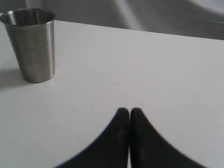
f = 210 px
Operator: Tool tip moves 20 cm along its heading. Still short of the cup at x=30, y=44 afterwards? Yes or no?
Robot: Yes
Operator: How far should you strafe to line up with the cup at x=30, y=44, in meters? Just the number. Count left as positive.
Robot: 0.163
